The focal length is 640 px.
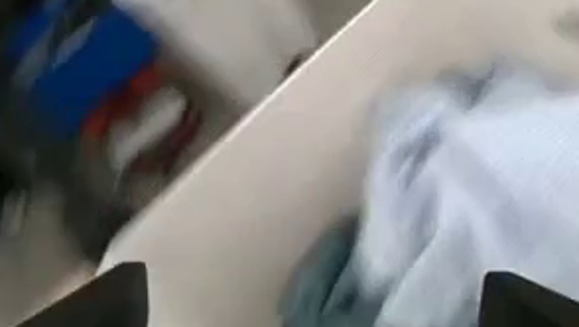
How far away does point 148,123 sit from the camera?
223.1 cm

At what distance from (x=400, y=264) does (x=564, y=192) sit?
0.363 feet

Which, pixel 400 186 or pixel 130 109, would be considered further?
pixel 130 109

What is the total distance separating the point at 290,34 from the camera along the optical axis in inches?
82.80

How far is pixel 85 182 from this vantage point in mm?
619

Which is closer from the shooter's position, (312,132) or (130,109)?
(312,132)

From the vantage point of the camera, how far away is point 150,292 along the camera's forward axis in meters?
0.48

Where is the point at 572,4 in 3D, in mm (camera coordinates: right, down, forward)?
(176, -99, 409)

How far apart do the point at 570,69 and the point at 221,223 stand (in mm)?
269

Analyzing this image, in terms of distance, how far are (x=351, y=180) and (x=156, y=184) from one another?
1.78 m

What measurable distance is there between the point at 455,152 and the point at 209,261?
210mm

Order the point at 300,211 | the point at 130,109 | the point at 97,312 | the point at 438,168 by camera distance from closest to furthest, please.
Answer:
the point at 97,312 < the point at 438,168 < the point at 300,211 < the point at 130,109

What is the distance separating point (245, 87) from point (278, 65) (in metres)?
0.15

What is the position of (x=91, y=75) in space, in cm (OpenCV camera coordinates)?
(-62.7, -27.5, 199.5)

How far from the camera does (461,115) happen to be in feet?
1.39

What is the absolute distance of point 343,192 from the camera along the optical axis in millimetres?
527

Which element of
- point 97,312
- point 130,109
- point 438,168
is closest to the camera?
point 97,312

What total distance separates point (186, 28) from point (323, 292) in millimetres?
1481

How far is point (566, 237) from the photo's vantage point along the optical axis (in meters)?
0.36

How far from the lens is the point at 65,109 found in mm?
1994

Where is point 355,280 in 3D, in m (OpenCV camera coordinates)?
(0.048, 0.087, 0.473)

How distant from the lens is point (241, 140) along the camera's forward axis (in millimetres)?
477
